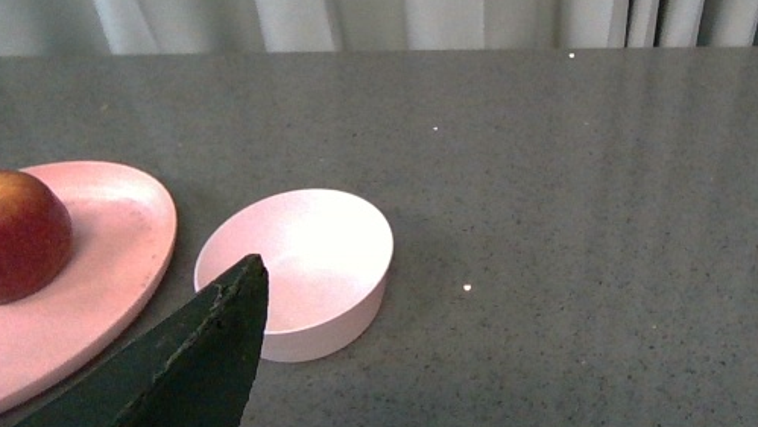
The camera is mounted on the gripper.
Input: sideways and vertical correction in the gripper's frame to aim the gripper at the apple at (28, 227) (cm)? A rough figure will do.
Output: Left 29 centimeters, down 18 centimeters
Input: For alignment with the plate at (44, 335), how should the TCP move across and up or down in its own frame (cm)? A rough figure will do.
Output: Left 27 centimeters, down 22 centimeters
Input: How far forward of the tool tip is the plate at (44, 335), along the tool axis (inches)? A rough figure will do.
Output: About 7 inches
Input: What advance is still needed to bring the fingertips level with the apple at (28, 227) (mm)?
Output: About 230 millimeters
